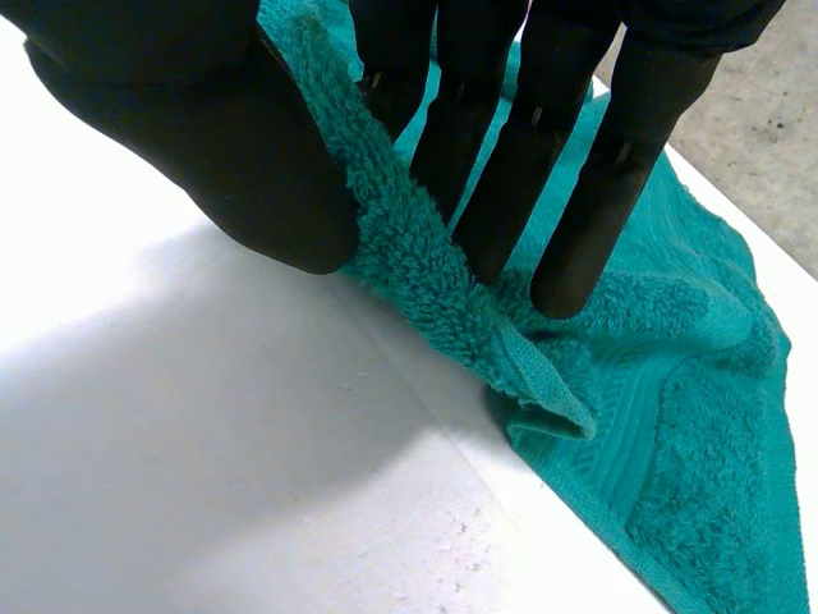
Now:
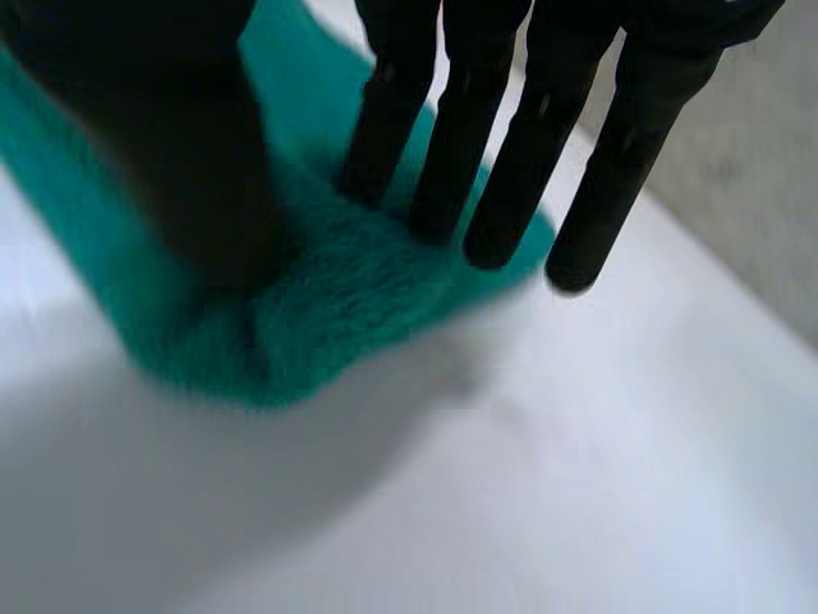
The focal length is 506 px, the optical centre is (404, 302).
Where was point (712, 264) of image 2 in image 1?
[757, 233]
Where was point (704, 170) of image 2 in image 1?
[750, 132]
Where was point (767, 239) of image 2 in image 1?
out of view
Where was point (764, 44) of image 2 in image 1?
out of view
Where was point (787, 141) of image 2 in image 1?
out of view
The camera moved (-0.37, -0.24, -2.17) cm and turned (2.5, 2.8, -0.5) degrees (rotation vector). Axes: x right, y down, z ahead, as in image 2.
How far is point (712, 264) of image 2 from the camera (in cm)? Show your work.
In image 1: (757, 233)
Lens distortion: small
Corrected for the turn = (757, 233) rotated by (-2.5, -2.8, 0.5) degrees = (720, 260)
Disparity in x = 720 − 712 = 8 px, too small to triangulate
Depth ≈ 54.7 cm
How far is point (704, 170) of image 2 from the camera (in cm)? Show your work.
In image 1: (750, 132)
Lens distortion: small
Corrected for the turn = (750, 132) rotated by (-2.5, -2.8, 0.5) degrees = (712, 164)
Disparity in x = 712 − 704 = 8 px, too small to triangulate
Depth ≈ 55.6 cm
